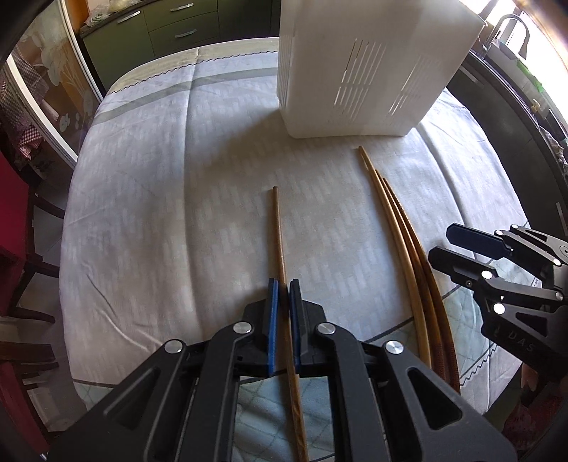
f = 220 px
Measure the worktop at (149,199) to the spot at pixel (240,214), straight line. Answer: 7.4cm
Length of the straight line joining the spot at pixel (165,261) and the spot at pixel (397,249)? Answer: 16.2cm
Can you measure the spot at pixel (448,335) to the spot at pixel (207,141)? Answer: 25.1cm
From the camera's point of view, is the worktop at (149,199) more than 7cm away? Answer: yes
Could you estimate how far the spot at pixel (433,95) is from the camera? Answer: 12.5cm
